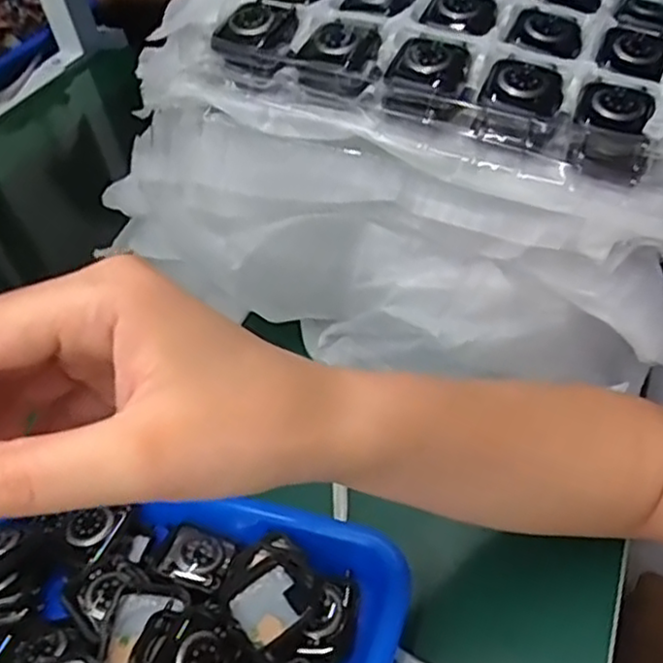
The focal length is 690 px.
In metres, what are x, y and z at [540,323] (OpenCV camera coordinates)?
(0.114, -0.004, 0.368)

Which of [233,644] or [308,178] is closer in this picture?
[233,644]

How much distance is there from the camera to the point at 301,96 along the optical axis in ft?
1.171

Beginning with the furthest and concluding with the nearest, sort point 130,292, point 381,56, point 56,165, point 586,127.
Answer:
point 56,165 → point 381,56 → point 586,127 → point 130,292

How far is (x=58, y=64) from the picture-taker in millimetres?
831

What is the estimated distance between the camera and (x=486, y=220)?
0.344 metres

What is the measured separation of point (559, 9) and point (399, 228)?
5.79 inches

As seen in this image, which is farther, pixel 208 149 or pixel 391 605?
pixel 208 149

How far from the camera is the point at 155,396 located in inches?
7.30

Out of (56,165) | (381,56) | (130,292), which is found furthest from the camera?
(56,165)

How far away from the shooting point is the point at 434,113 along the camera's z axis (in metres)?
0.332

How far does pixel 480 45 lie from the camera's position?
0.346 metres

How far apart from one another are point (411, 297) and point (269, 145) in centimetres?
11.1

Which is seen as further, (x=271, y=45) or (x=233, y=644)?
(x=271, y=45)

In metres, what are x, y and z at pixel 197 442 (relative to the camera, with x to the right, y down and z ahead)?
(-0.035, 0.029, 0.183)

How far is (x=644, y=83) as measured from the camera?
32.6 centimetres

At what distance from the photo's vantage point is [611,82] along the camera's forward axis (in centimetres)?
32.8

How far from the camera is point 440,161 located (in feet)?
1.094

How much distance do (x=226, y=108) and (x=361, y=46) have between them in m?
0.078

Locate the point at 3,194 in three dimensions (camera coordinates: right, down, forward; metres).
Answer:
(-0.743, -0.312, 1.614)

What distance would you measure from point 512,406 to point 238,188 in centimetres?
19.9

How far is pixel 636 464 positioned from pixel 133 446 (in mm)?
225

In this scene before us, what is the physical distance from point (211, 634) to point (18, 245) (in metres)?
1.556
